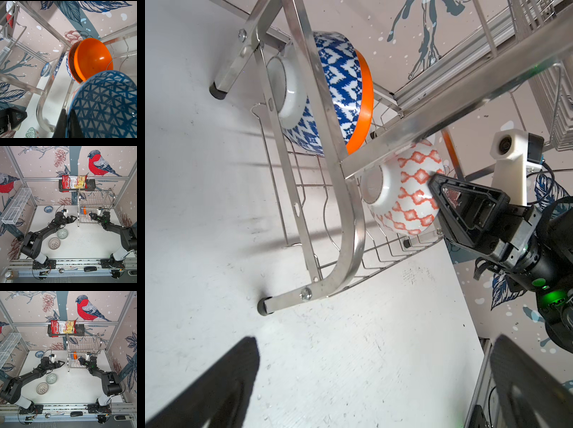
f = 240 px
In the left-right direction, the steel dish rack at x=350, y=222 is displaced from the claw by 1.3 cm to the left.
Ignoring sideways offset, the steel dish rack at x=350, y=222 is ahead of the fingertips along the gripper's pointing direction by 7.7 cm.
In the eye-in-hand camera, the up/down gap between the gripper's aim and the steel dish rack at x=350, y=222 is 0.9 cm up.
